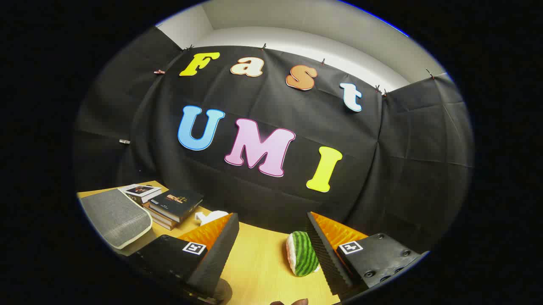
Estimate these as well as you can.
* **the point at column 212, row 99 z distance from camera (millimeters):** 755
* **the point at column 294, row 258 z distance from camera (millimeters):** 347
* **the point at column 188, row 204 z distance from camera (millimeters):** 492
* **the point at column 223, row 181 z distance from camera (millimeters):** 784
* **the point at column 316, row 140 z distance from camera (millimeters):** 803
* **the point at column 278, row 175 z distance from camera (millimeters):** 803
